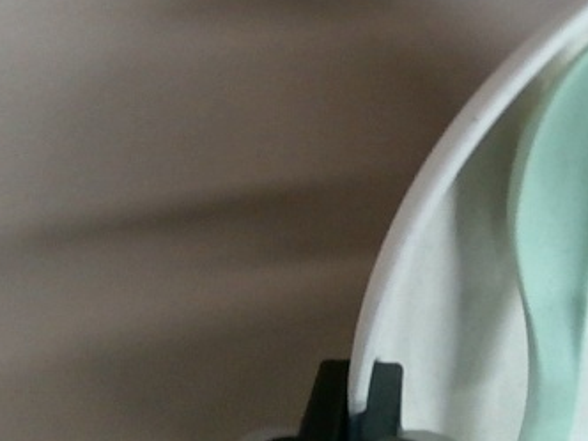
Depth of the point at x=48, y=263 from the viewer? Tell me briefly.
Roughly 24.6 centimetres from the viewpoint.
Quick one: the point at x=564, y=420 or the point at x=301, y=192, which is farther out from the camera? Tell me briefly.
the point at x=301, y=192
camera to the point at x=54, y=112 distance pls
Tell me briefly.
22.9 centimetres from the camera.
